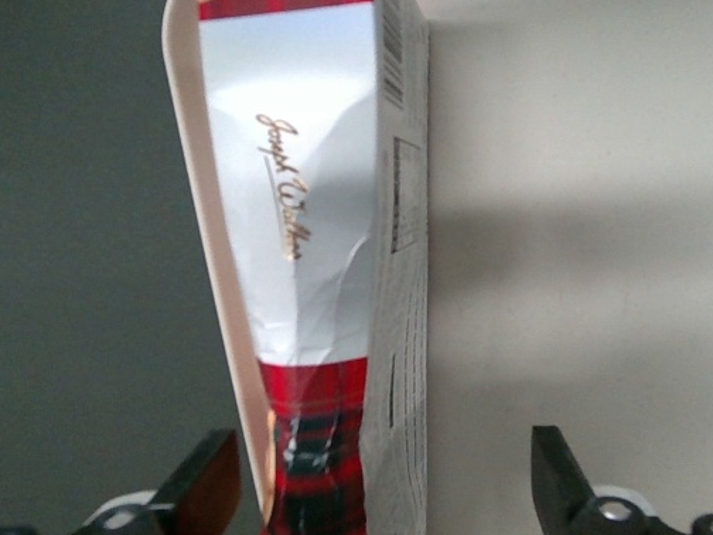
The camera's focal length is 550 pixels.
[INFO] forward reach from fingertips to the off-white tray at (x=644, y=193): 1.7 in
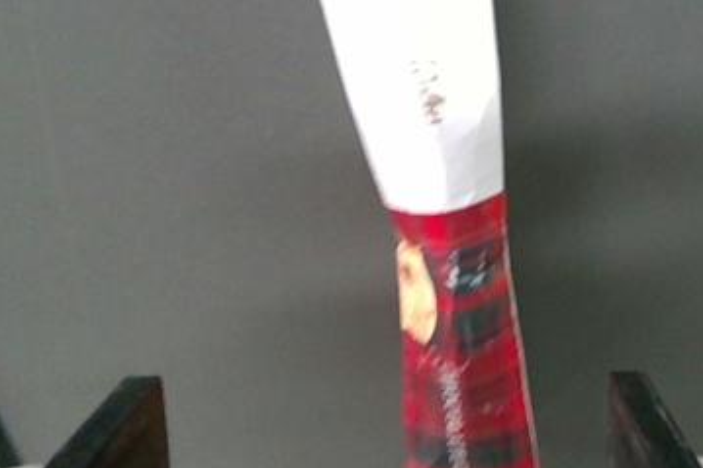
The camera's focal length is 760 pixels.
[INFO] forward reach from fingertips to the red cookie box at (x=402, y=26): 0.9 in
